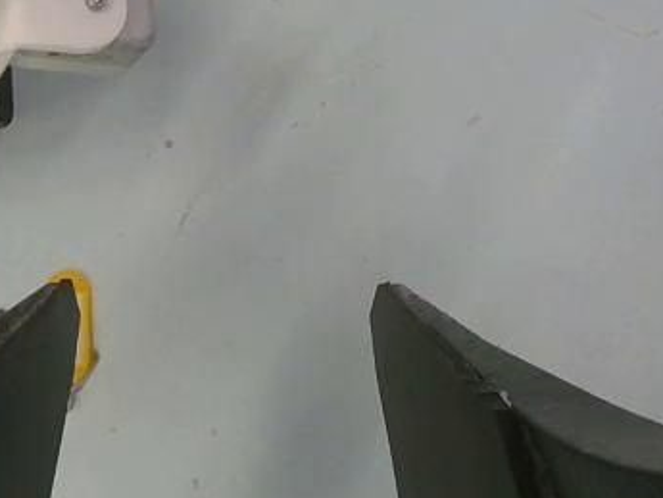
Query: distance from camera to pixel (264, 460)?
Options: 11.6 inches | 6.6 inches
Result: 11.6 inches
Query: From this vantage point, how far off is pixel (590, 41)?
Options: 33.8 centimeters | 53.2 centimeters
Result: 33.8 centimeters
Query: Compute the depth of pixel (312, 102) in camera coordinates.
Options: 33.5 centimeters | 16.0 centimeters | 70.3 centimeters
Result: 33.5 centimeters
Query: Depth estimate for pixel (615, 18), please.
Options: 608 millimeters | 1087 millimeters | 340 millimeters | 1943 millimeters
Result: 340 millimeters
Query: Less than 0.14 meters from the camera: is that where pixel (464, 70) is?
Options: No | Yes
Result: No
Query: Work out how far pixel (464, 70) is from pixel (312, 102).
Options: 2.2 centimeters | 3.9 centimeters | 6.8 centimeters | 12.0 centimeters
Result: 6.8 centimeters
